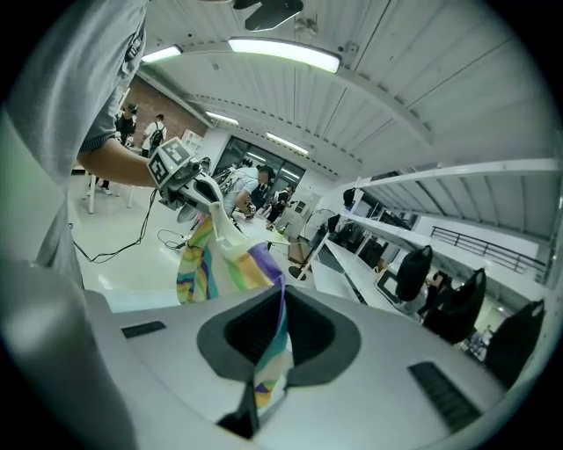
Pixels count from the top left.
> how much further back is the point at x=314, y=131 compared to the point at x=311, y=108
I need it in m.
0.72 metres
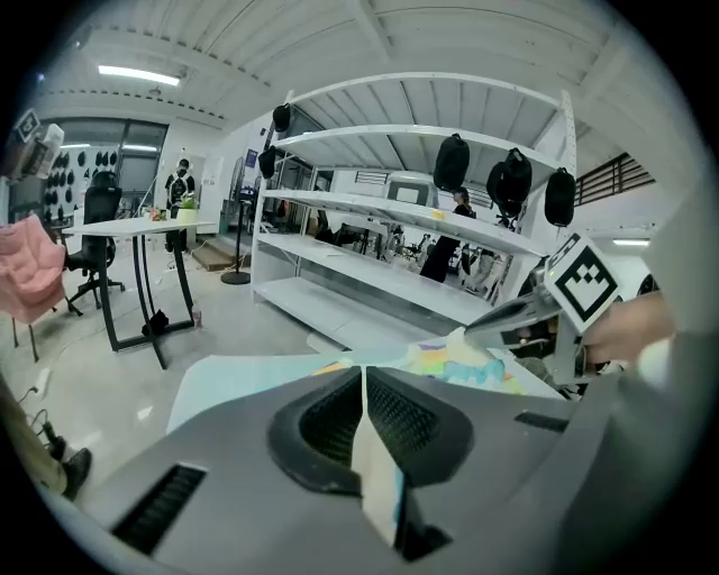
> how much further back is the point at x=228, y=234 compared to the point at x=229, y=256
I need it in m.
1.05 metres
